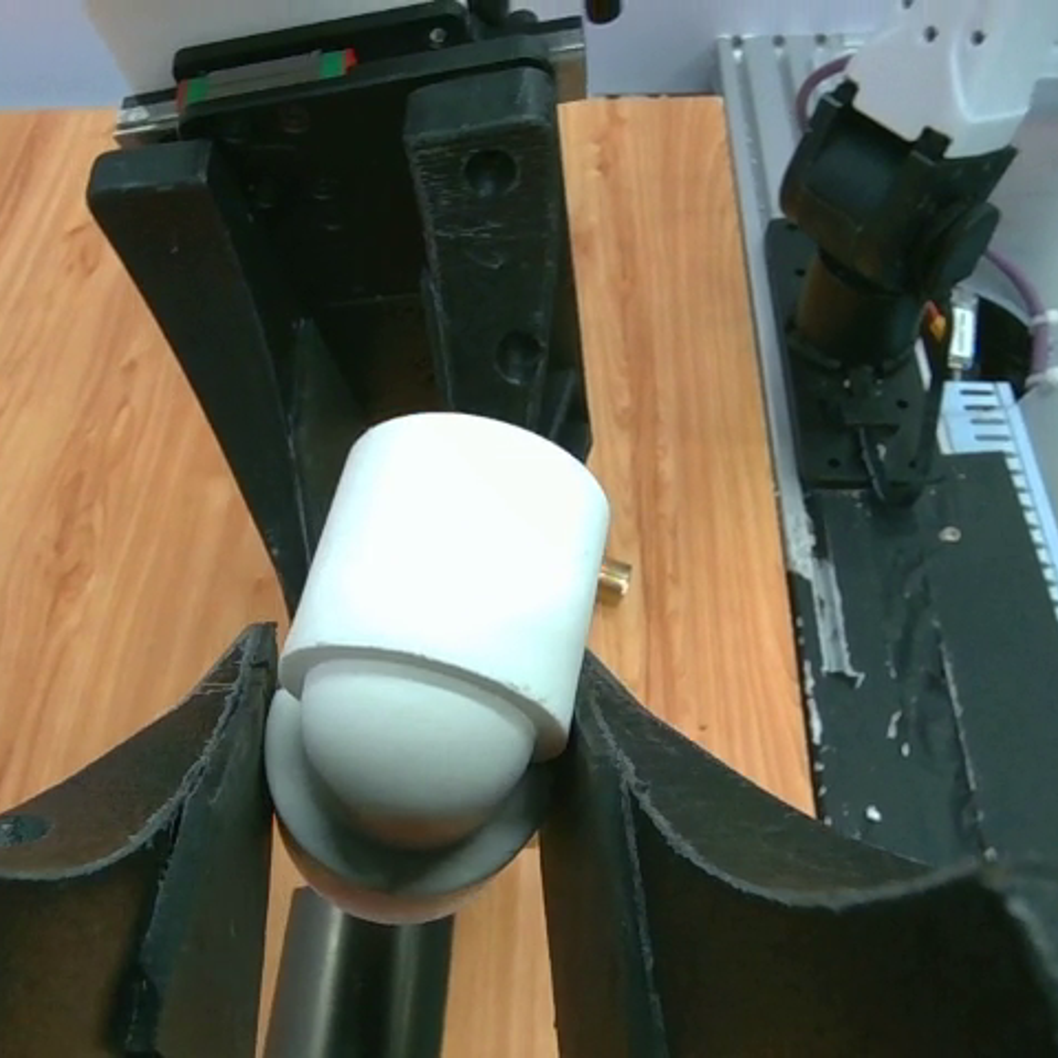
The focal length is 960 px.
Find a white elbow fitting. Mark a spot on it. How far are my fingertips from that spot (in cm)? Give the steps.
Where the fingertips would meet: pixel (416, 649), depth ~ 14.9 cm
White elbow fitting: pixel (430, 662), depth ~ 10.0 cm
Ahead = object depth - fingertip depth = 10.0 - 14.9 = -4.9 cm
Right of the fingertips ~ 0.2 cm
Down from the fingertips ~ -0.4 cm
Total distance = sqrt(ahead**2 + right**2 + down**2) = sqrt((-4.9)**2 + 0.2**2 + (-0.4)**2) = 4.9 cm
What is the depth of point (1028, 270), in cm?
55.7
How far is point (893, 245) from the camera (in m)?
0.421
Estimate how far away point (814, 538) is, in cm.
47.2
